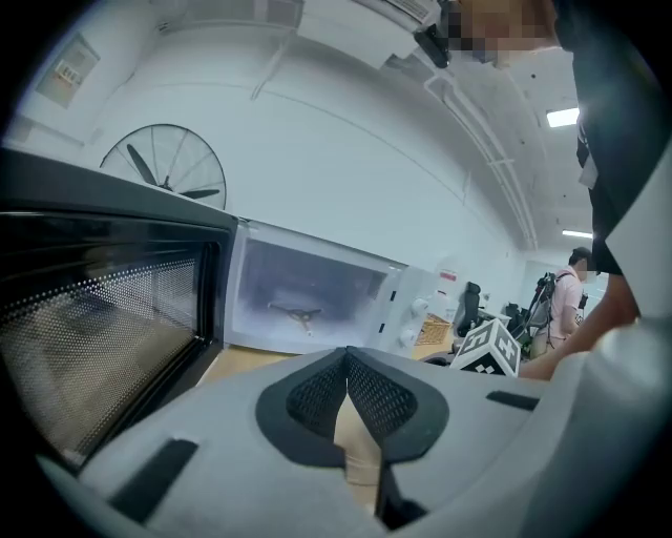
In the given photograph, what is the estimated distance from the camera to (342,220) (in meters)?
1.216

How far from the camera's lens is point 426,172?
55.97 inches

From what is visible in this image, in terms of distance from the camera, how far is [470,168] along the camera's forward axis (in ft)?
5.442

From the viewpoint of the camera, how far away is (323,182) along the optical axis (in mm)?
1112

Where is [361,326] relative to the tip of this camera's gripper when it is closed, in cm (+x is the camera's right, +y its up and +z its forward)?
(4.6, -9.0, 26.9)

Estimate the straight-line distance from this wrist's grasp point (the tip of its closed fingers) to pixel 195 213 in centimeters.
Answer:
18.1

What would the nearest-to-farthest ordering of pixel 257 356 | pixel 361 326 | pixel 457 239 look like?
pixel 257 356, pixel 361 326, pixel 457 239

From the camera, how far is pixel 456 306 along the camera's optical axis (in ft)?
5.259

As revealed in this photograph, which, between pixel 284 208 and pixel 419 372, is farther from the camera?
pixel 284 208

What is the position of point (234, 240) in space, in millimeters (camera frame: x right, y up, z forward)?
(-164, 44, 219)

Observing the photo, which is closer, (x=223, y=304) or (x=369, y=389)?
(x=369, y=389)

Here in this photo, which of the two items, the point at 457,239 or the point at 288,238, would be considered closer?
the point at 288,238

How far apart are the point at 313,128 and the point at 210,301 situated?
1399mm

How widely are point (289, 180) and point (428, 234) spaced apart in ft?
4.708

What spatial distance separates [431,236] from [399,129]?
3.818 feet

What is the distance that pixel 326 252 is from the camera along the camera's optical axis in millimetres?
276

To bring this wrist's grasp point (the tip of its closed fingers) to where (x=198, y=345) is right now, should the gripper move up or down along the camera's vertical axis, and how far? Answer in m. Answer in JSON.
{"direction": "down", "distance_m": 0.059}

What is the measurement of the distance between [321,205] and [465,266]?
2039 millimetres

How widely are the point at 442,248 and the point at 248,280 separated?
6.307 feet

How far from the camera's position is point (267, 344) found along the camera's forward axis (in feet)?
0.920

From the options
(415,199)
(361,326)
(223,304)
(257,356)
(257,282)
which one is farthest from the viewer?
(415,199)

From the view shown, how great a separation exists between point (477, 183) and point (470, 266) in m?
1.252

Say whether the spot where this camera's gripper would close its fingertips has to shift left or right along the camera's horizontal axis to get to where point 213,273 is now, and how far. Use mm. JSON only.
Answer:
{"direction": "left", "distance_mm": 184}

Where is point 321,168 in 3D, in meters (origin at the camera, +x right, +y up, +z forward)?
(-0.137, 0.760, 1.086)

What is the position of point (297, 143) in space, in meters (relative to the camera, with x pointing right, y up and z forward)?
(-0.316, 0.937, 0.987)

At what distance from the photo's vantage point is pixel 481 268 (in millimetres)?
2067

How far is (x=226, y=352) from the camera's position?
0.244 meters
